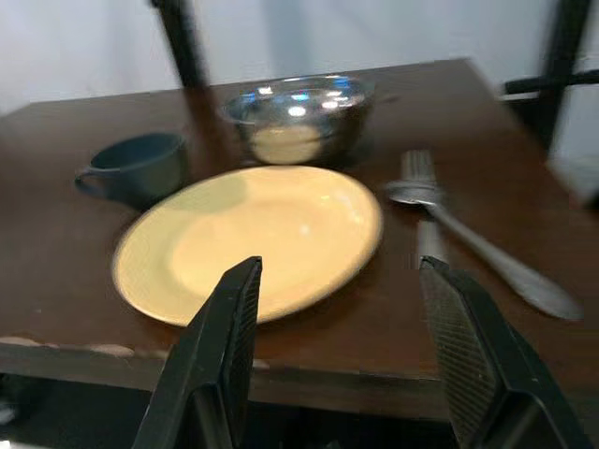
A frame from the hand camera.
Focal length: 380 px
More than 6 inches between the camera and pixel x=513, y=282? yes
is pixel x=502, y=412 further away than 5 inches from cam no
Pixel x=95, y=336 is how far from the camera? Reply in plain English. In this image, the depth of pixel x=95, y=336 is roughly 10.1 inches.
